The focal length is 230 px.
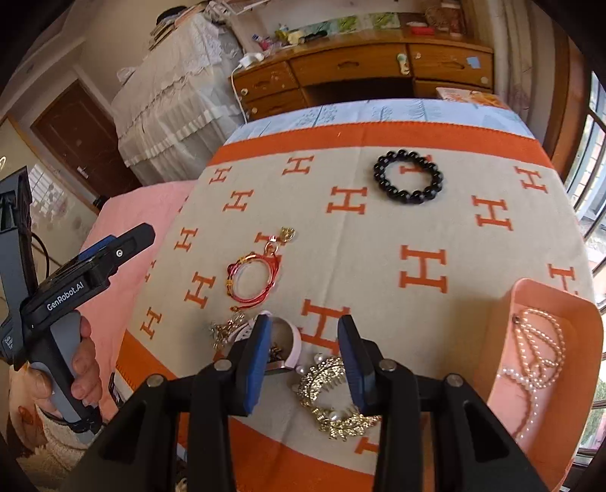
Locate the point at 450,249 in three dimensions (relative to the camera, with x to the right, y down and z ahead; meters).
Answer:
(0.141, -0.011, 0.190)

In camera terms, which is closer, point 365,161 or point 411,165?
point 411,165

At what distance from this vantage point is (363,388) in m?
0.068

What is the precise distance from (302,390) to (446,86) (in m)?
1.009

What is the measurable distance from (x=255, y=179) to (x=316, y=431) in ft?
1.146

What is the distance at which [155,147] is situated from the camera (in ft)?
4.219

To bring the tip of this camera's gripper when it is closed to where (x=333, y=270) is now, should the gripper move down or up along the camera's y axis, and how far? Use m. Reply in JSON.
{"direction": "up", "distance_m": 0.027}

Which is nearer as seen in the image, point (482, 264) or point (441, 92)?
point (482, 264)

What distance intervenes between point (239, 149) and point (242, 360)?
0.463m

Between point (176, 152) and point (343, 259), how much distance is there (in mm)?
1585

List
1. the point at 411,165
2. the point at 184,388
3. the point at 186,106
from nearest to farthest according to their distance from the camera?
the point at 184,388, the point at 411,165, the point at 186,106

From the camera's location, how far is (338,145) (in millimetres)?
323

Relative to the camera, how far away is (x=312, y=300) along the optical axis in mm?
219

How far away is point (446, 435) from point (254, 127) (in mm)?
589

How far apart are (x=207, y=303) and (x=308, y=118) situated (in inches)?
15.49

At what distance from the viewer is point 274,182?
330 millimetres

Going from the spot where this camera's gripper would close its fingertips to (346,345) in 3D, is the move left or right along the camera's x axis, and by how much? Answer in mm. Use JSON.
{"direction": "right", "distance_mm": 18}

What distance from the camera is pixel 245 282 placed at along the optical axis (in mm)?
259

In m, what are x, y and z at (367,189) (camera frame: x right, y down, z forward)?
(0.076, -0.085, 0.261)

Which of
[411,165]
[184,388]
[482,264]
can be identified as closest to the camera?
[184,388]

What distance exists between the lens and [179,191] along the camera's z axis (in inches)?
29.08

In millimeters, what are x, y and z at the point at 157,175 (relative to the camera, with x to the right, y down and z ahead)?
(-1259, -738, 1611)

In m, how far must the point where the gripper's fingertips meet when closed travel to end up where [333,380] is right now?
0.083

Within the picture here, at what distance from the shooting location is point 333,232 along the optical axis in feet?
0.818

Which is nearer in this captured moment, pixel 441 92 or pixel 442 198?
pixel 442 198

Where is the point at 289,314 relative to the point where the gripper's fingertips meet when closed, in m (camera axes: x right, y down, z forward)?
(-0.015, 0.016, 0.091)

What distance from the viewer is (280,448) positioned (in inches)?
6.16
